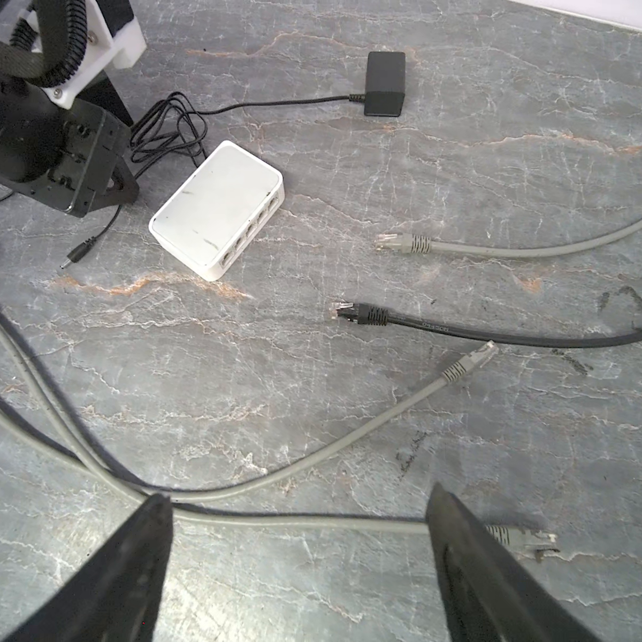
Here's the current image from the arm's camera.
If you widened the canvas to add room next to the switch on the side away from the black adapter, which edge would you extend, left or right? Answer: left
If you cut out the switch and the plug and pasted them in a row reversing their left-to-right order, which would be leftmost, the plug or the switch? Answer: the switch
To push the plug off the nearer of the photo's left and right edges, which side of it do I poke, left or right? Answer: right
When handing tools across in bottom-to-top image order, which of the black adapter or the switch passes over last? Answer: the black adapter
